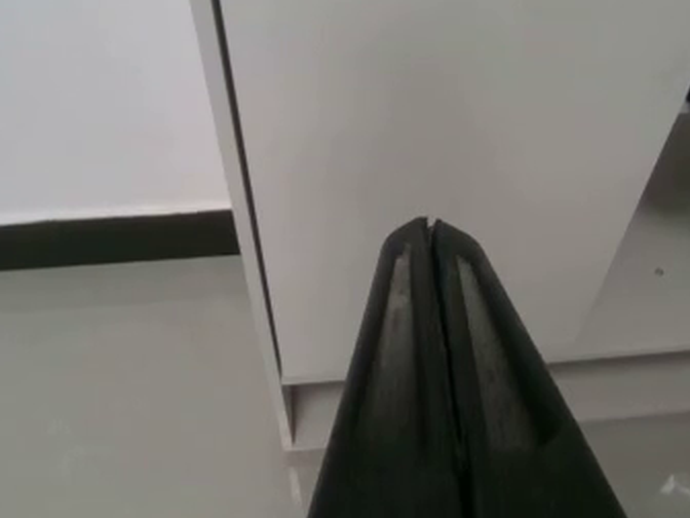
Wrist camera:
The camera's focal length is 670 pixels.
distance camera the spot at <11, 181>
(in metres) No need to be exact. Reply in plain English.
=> From where the picture was taken, the spot at <11, 181> is about 0.61 m away.
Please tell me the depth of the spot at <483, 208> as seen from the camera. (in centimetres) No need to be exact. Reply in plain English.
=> The z-distance from the camera to the spot at <483, 208> is 37 cm.
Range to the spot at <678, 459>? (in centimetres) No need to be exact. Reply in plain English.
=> Measured from the camera, the spot at <678, 459> is 59 cm away.
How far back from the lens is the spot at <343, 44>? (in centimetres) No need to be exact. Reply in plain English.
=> The depth of the spot at <343, 44> is 28 cm.
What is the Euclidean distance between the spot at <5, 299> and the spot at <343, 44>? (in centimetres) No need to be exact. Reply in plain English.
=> The estimated distance from the spot at <343, 44> to the spot at <5, 299> is 53 cm.
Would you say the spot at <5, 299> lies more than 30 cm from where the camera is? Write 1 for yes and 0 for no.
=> 1
